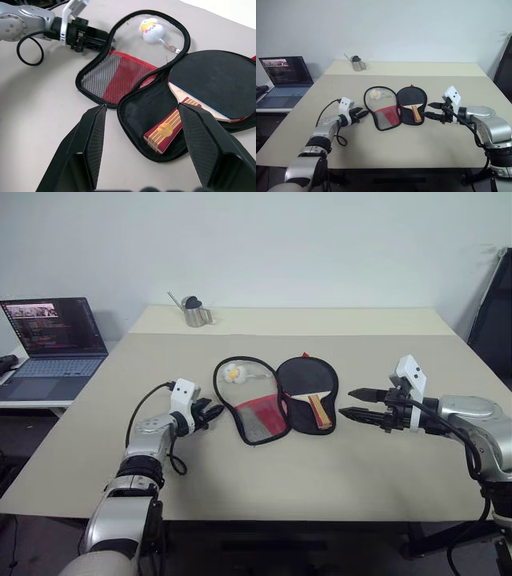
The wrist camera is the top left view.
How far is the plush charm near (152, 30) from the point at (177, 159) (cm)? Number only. 27.5
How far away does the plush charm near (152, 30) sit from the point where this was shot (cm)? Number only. 35.7
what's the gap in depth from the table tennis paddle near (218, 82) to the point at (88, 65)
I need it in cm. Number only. 5.4
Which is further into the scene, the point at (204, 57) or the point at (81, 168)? point at (204, 57)
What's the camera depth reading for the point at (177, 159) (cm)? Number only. 21.5
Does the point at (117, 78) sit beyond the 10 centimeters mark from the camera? yes
